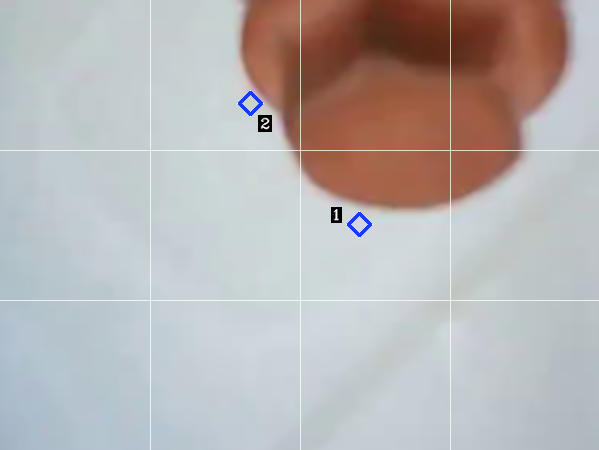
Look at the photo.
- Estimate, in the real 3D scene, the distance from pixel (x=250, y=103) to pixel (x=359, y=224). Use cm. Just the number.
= 5.1
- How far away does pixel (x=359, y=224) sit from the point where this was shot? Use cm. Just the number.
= 22.4
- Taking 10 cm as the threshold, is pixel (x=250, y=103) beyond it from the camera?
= Yes
